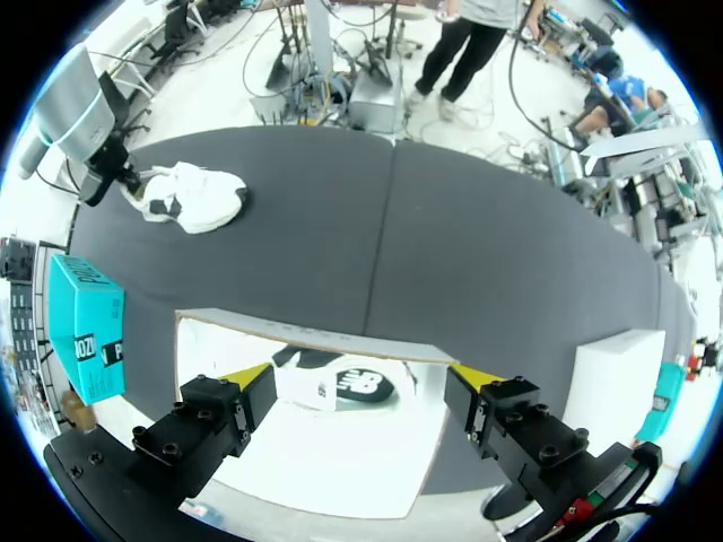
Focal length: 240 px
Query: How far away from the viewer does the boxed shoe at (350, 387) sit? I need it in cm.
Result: 30.2 centimeters
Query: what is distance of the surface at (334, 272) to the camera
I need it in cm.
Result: 36.1 centimeters
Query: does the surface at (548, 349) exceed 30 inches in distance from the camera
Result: no
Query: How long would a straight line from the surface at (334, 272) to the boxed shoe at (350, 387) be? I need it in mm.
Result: 171 millimeters
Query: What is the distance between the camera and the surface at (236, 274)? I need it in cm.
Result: 35.9 centimeters
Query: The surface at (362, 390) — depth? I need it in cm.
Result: 30.0 centimeters
